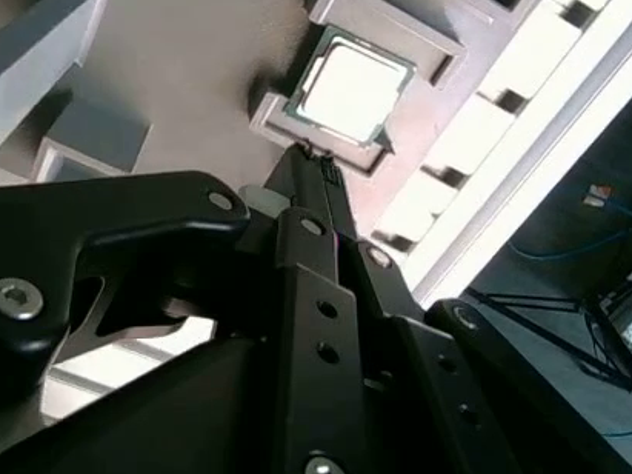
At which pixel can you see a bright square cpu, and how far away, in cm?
[349,88], 22.6 cm

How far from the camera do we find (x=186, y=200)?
0.355 ft

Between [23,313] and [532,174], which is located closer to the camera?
[23,313]

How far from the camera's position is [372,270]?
0.405ft

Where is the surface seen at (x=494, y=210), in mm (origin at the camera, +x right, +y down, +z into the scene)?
(81, -12, 286)

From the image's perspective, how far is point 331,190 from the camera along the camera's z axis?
153mm

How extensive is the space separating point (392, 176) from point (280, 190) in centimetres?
11.9

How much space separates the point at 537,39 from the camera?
0.242 m

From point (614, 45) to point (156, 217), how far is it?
0.218 meters

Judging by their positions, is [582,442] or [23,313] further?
[582,442]

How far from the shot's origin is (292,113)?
0.232m

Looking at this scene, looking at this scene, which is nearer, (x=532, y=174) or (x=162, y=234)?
(x=162, y=234)

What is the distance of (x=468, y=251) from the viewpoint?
0.296 metres

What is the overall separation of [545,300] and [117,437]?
4.417 ft

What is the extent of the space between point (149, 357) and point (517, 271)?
1.228 metres

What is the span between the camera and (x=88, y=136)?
0.707 feet

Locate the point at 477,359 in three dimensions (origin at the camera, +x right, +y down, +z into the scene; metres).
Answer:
(0.028, 0.022, 0.111)

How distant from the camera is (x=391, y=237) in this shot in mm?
292
